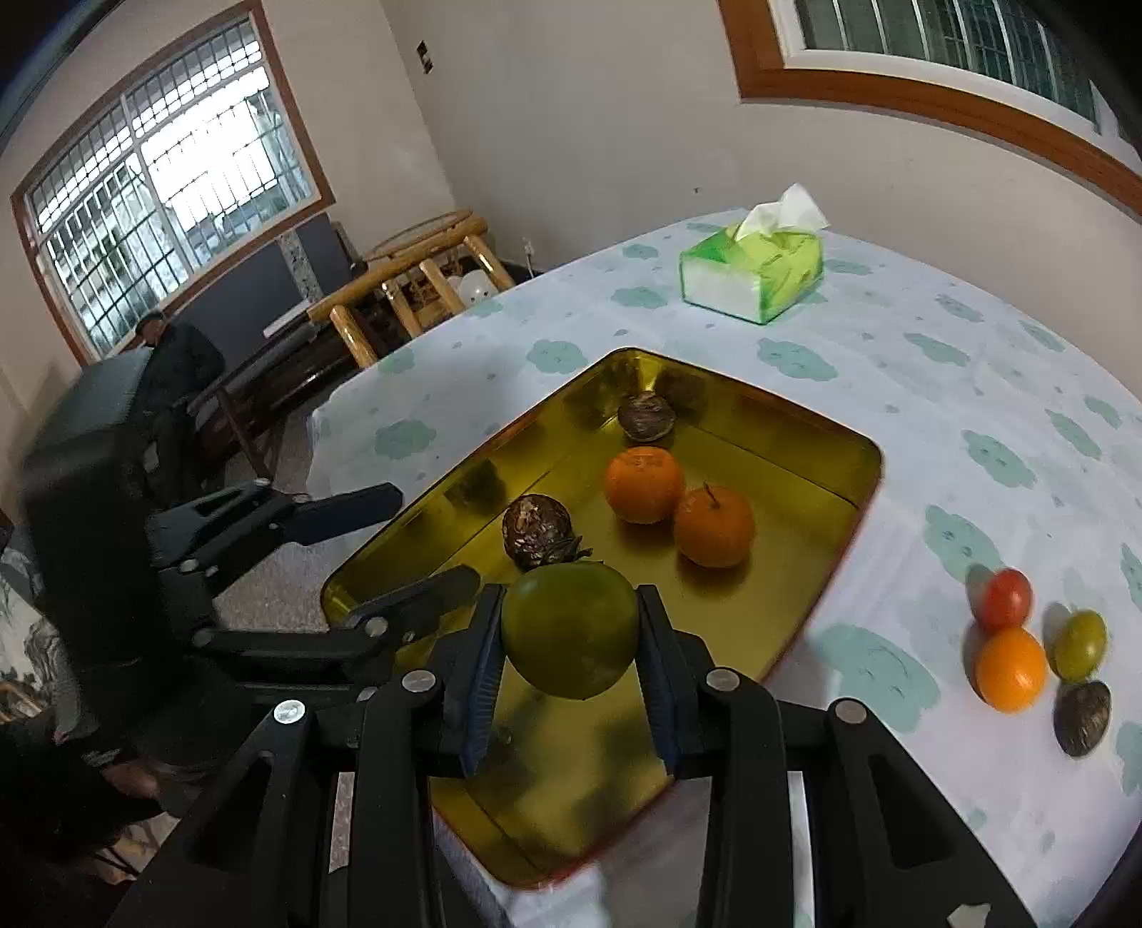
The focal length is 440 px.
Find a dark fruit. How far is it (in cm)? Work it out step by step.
Location: (644, 417)
Opposite edges: (622, 428), (669, 407)
Span in pixels = √((669 − 622)² + (428 − 407)²) = 51 px
Actual span ≈ 3.3 cm
Depth = focal length × actual span / span in pixels = 440 × 3.3 / 51 = 28.5 cm
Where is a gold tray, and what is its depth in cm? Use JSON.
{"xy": [569, 772], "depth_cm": 15.6}
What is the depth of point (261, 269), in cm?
174.5
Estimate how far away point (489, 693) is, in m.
0.087
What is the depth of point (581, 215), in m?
1.355
